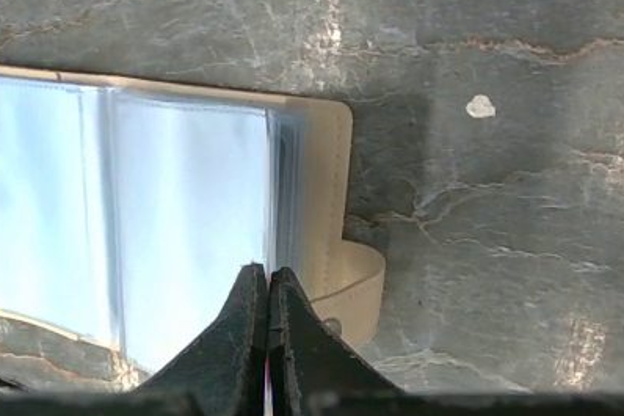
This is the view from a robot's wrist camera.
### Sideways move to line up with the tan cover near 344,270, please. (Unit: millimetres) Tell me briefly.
23 mm right, more or less.

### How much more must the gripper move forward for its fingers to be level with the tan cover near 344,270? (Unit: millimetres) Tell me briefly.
25 mm ahead.

